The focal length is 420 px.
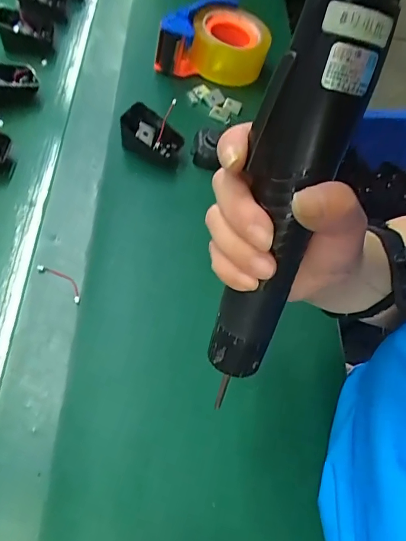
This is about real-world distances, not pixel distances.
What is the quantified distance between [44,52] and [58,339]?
0.397 meters

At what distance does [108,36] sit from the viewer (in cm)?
59.7

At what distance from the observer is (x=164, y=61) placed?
540mm

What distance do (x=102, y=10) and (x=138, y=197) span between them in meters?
0.348

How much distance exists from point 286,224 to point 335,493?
0.736 ft

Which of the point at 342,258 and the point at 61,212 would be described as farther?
the point at 61,212

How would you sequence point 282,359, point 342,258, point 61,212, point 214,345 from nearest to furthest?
point 342,258
point 214,345
point 282,359
point 61,212

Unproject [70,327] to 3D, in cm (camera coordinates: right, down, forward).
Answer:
(-11.5, 5.0, 36.9)

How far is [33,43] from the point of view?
21.20 inches

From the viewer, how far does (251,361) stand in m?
0.248

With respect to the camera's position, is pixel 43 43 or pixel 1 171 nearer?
pixel 1 171

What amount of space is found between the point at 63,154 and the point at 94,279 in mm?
167

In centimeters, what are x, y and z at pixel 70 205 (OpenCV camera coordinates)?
(-13.4, -6.6, 43.1)

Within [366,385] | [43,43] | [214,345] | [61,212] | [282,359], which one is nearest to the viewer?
[214,345]

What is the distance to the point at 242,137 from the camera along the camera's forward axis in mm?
193

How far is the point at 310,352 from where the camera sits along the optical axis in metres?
0.337

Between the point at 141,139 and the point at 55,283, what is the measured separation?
185 millimetres

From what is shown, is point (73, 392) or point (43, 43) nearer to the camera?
point (73, 392)

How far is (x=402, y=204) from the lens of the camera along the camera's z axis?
0.991 meters

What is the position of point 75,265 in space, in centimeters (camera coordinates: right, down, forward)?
(-12.0, -0.5, 39.8)

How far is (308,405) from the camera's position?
0.344 meters

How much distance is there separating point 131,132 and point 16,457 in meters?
0.326

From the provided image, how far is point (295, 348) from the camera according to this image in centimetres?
33.8
